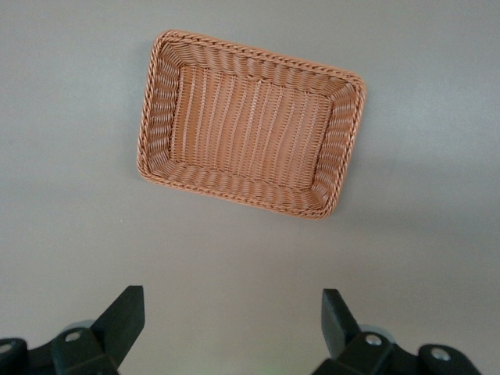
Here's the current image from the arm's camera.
How far must the end effector travel sideways and vertically to aim directly at the brown basket at column 247, row 125? Give it in mm.
0 millimeters right / 146 millimeters up
